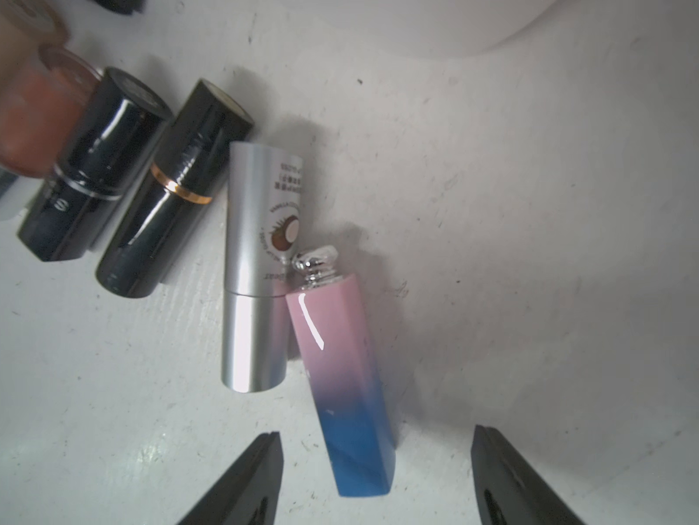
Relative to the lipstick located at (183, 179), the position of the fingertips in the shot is lower.
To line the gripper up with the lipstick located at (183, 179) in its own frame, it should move 0.059 meters left and 0.071 meters up.
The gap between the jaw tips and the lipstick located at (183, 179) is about 0.099 meters.
